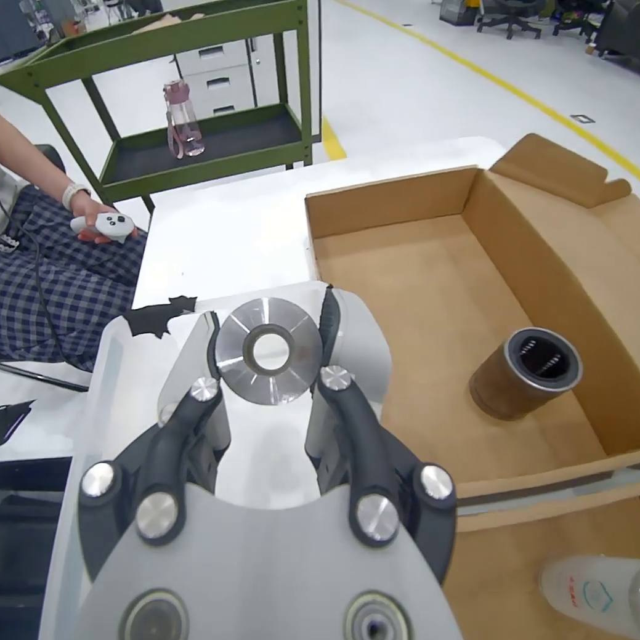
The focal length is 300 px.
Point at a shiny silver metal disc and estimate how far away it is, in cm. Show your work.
Pixel: (269, 385)
Edge pixels: (269, 297), (269, 405)
Apparent size = 405 - 297 = 108 px
True size ~ 3.8 cm
Distance = focal length * true size / apparent size = 300 * 3.8 / 108 = 10.6 cm
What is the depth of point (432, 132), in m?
1.705
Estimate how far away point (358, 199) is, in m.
0.359
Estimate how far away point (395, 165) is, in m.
0.472
